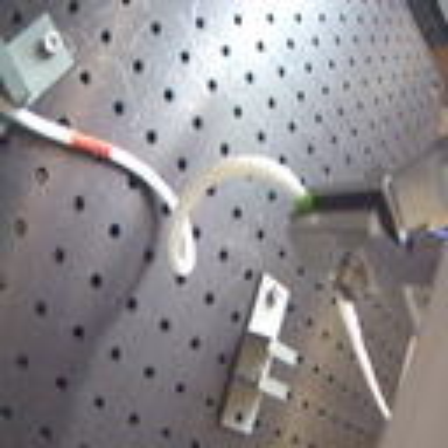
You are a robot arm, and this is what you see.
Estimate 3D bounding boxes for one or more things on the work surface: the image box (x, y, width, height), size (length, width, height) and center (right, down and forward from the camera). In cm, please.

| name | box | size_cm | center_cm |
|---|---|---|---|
| metal bracket | [220, 273, 78, 161] | [8.9, 3.5, 2.9] | [3.1, 7.4, 25.5] |

